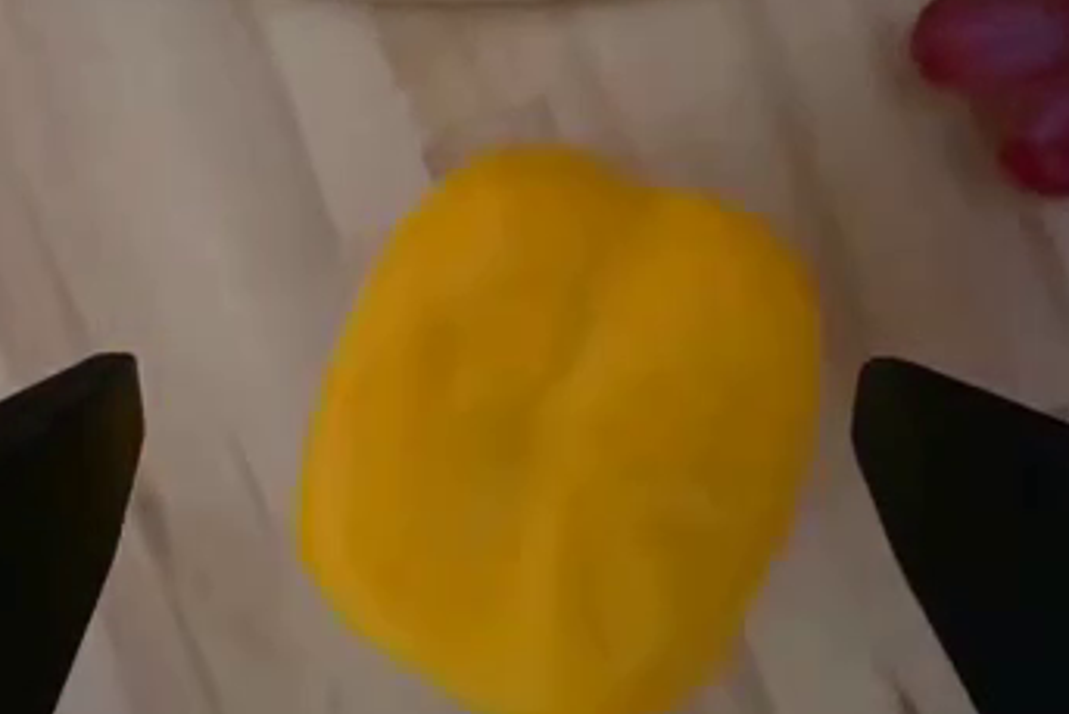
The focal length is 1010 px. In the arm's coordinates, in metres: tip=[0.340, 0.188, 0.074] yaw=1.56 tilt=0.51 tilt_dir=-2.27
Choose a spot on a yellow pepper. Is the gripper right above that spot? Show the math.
Yellow pepper: pixel (562, 431)
Going straight down, the gripper lands at: (560, 388)
Gap right in the image ≈ 0.001 m
Gap up in the image ≈ -0.005 m
Image right, in the arm's axes = (cos(yaw), sin(yaw)) = (cos(1.56), sin(1.56)) = (0.011, 1.000)
Image up, in the arm's axes = (-sin(yaw), cos(yaw)) = (-1.000, 0.011)
Move = gap right * image right + gap up * image up = 0.001 * (0.011, 1.000) + (-0.005) * (-1.000, 0.011) = (0.005, 0.001) m
Target = tip + move = (0.340, 0.188) + (0.005, 0.001) = (0.345, 0.189) m
Distance to move = sqrt(0.005^2 + 0.001^2) = 0.005 m
Lined up (within 0.02 m)? 0.005 < 0.02, so yes
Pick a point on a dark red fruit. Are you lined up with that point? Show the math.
Dark red fruit: pixel (998, 35)
Going straight down, the gripper lands at: (560, 388)
Gap right in the image ≈ 0.052 m
Gap up in the image ≈ 0.046 m
Image right, in the arm's axes = (cos(yaw), sin(yaw)) = (cos(1.56), sin(1.56)) = (0.011, 1.000)
Image up, in the arm's axes = (-sin(yaw), cos(yaw)) = (-1.000, 0.011)
Move = gap right * image right + gap up * image up = 0.052 * (0.011, 1.000) + 0.046 * (-1.000, 0.011) = (-0.045, 0.053) m
Target = tip + move = (0.340, 0.188) + (-0.045, 0.053) = (0.295, 0.241) m
Distance to move = sqrt((-0.045)^2 + 0.053^2) = 0.070 m
Lined up (within 0.02 m)? 0.070 >= 0.02, so no
